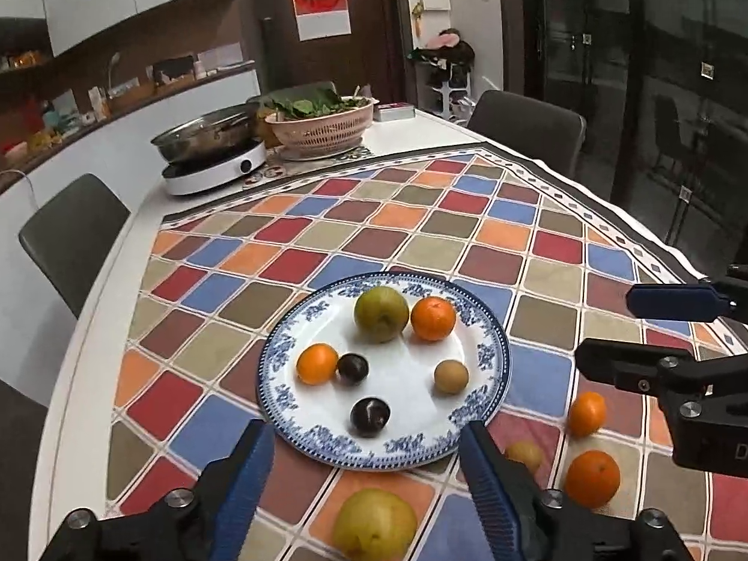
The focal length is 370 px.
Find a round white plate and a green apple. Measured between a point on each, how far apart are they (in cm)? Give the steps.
Round white plate: at (482, 355), depth ~ 29.9 cm
Green apple: at (381, 314), depth ~ 31.0 cm
Difference in the image plane ~ 9.1 cm
Depth difference = 31.0 - 29.9 = 1.1 cm
Total distance = sqrt(difference in the image plane**2 + depth difference**2) = sqrt(9.1**2 + 1.1**2) = 9.2 cm
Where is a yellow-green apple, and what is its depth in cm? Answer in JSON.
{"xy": [375, 526], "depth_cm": 18.0}
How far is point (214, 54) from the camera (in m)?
1.435
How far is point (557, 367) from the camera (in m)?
0.291
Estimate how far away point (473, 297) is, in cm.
34.2
